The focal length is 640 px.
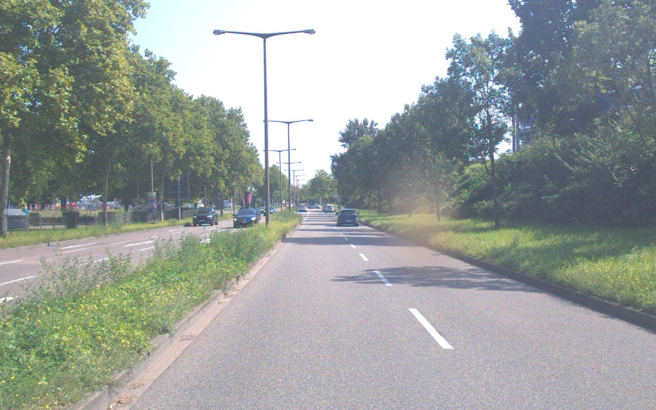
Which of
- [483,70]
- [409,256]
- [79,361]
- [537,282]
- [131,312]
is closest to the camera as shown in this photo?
[79,361]

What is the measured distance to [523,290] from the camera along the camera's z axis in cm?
1231

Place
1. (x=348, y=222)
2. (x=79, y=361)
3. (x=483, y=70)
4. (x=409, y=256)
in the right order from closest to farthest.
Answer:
(x=79, y=361), (x=409, y=256), (x=483, y=70), (x=348, y=222)

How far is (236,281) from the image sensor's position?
12.2m

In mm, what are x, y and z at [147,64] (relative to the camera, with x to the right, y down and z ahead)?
(-13515, -10023, 48447)

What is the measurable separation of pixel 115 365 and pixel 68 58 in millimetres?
32361

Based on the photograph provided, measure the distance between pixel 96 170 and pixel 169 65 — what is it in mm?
9649

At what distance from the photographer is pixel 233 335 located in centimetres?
788

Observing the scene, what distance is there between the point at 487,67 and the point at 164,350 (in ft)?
81.9

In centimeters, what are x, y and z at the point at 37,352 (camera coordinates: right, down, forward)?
(-250, 121, 561)

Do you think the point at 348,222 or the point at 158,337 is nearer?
the point at 158,337

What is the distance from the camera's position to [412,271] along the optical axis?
16087 millimetres

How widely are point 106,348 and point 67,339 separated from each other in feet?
1.09

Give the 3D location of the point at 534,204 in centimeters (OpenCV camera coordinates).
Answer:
(1062, -4, 3245)

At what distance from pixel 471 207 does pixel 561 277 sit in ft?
115

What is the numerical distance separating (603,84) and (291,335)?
14042 mm

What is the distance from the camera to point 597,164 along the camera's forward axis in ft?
81.7

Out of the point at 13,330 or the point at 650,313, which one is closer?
the point at 13,330

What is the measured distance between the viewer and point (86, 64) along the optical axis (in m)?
30.2

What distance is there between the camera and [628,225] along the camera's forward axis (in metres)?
22.3

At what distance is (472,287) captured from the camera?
1277 centimetres

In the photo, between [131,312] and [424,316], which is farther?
[424,316]

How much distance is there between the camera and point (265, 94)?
3337 cm
